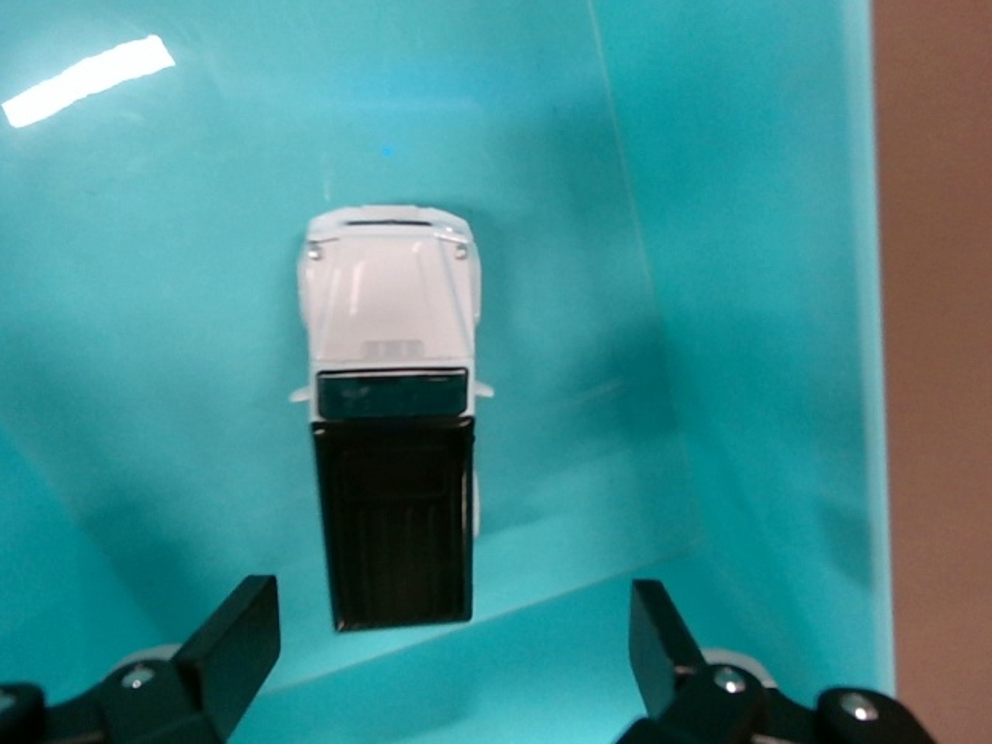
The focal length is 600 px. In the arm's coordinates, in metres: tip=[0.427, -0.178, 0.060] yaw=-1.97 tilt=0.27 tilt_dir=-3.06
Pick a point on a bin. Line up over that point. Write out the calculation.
Bin: at (656, 163)
Spot straight below the gripper: (457, 565)
Error right in the image ~ 0.063 m
Error up in the image ~ 0.110 m
Image right, in the arm's axes = (cos(yaw), sin(yaw)) = (cos(-1.97), sin(-1.97)) = (-0.389, -0.921)
Image up, in the arm's axes = (-sin(yaw), cos(yaw)) = (0.921, -0.389)
Move = error right * image right + error up * image up = 0.063 * (-0.389, -0.921) + 0.110 * (0.921, -0.389) = (0.077, -0.101) m
Goal = tip + move = (0.427, -0.178) + (0.077, -0.101) = (0.504, -0.279) m
Distance to move = sqrt(0.077**2 + (-0.101)**2) = 0.127 m
Lined up to begin with (within 0.02 m)? 0.127 >= 0.02, so no
